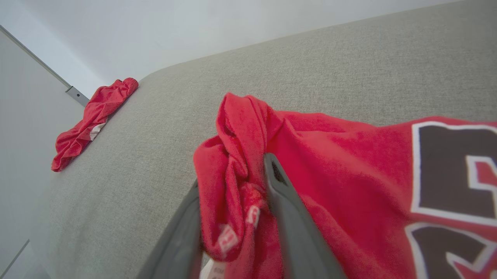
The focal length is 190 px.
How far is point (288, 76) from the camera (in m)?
0.226
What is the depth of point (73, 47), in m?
0.814
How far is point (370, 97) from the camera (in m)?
0.161
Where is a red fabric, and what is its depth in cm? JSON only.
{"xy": [76, 142], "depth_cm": 37.5}
